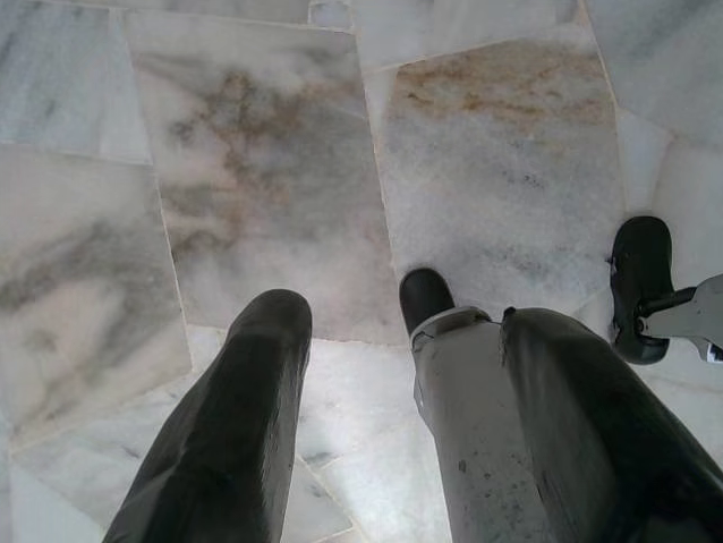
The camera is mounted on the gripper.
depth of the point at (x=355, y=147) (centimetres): 65
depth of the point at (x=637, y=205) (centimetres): 62
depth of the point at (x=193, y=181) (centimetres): 66
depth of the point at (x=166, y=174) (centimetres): 66
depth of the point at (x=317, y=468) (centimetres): 69
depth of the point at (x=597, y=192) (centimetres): 63
